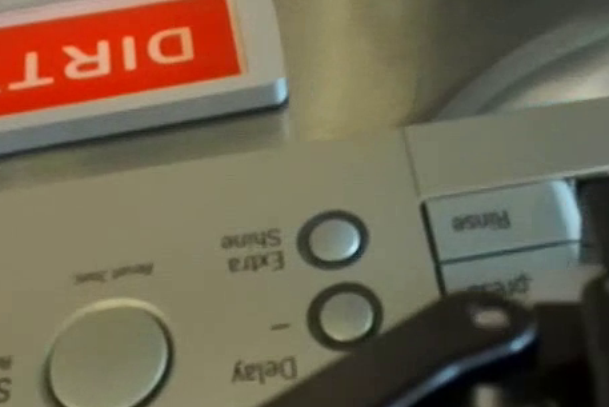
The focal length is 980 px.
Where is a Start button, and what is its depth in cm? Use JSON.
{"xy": [111, 360], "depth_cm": 17.0}
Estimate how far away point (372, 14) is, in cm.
25.7
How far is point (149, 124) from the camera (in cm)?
21.8
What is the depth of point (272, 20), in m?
0.239
